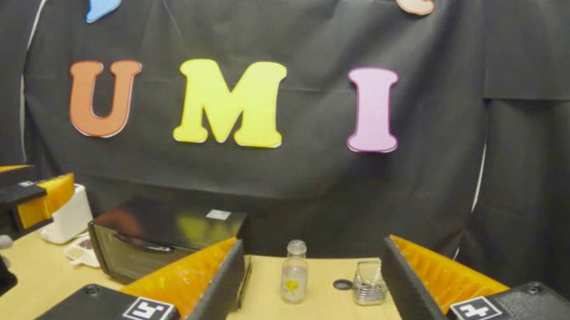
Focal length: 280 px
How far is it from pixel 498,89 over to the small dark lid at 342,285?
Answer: 85.1 centimetres
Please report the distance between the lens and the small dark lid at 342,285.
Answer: 63.0 centimetres
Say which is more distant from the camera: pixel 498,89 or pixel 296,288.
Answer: pixel 498,89
